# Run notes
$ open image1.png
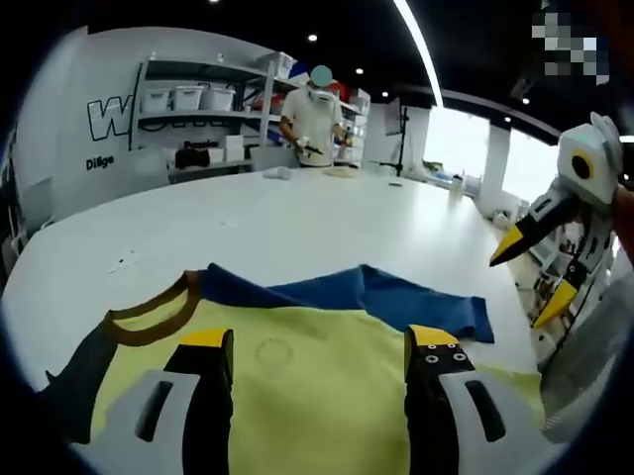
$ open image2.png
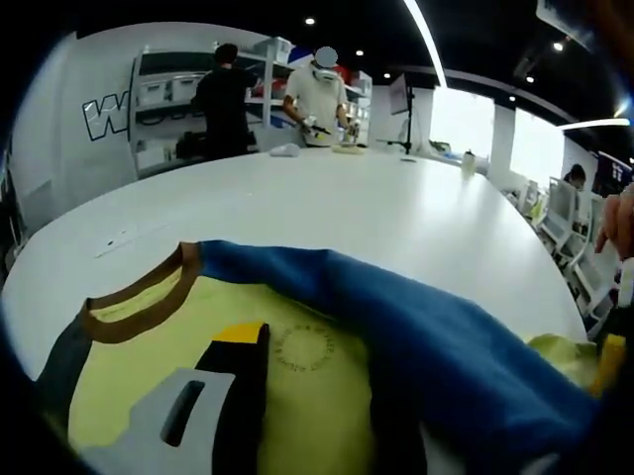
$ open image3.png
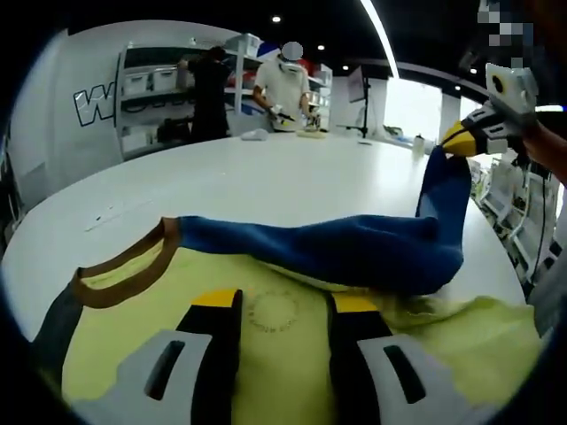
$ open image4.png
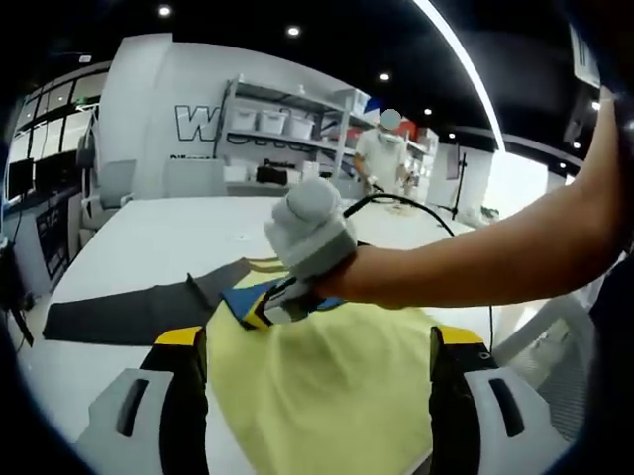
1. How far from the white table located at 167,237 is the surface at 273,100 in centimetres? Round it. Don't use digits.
Two hundred fifty-four centimetres
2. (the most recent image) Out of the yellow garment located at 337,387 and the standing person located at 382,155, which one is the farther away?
The standing person
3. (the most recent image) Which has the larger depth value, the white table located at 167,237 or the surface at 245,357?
The white table located at 167,237
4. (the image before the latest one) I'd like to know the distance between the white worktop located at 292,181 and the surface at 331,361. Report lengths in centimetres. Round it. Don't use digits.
Twenty-nine centimetres
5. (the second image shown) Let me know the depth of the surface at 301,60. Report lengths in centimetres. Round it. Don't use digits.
Two hundred sixty-nine centimetres
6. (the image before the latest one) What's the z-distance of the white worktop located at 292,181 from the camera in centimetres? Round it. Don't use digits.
Thirty-four centimetres
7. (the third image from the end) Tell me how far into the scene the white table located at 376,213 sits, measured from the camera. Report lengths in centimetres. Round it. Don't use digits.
Thirty-one centimetres
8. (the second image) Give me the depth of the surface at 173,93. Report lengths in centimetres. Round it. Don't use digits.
One hundred fifteen centimetres
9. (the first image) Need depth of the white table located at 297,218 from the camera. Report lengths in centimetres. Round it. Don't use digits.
Forty-eight centimetres
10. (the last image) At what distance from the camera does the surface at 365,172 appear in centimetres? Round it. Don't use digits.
One hundred sixty-eight centimetres
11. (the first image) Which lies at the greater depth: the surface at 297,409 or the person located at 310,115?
The person located at 310,115
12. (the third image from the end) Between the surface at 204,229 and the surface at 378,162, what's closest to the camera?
The surface at 204,229
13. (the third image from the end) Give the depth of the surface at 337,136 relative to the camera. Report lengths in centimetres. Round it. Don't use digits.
One hundred forty-two centimetres
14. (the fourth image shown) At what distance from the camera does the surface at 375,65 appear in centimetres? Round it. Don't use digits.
Two hundred fifty-nine centimetres
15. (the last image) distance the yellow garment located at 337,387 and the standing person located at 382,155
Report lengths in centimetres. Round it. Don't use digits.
One hundred seventy-eight centimetres
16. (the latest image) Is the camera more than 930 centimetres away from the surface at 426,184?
Nope
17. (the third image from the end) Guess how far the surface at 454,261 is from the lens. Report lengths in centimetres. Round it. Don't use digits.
Twenty centimetres
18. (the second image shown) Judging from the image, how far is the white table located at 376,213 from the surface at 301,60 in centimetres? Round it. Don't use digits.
Three hundred eighty-eight centimetres
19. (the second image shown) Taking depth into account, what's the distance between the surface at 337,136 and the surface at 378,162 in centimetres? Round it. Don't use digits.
Sixty-eight centimetres
